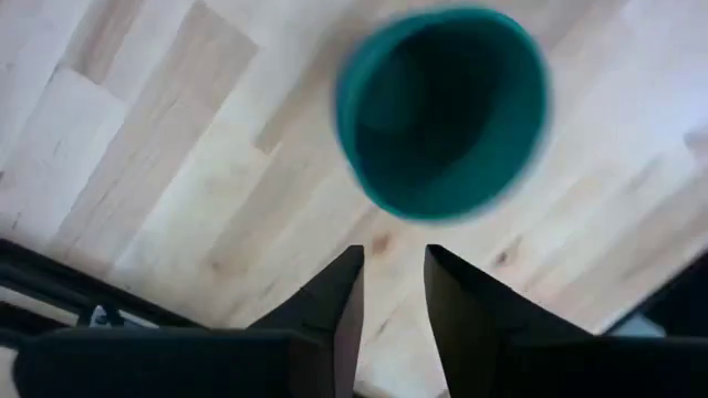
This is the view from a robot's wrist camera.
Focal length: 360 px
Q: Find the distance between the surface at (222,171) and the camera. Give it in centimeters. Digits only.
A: 25.9
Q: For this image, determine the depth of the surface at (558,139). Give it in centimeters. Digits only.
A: 29.9
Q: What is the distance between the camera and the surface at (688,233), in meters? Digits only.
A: 0.368
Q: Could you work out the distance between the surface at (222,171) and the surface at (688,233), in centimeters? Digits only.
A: 45.8
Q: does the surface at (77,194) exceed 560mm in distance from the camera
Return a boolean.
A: false
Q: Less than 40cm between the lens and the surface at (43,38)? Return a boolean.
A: true
